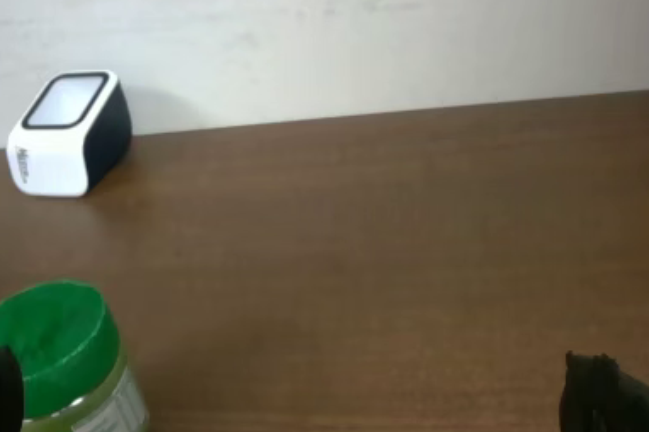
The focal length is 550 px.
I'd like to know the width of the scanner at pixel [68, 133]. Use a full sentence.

To fit around the scanner at pixel [68, 133], the fingers should spread 12.2 cm.

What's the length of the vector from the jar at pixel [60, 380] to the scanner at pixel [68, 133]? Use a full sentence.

From the jar at pixel [60, 380] to the scanner at pixel [68, 133] it is 33.5 cm.

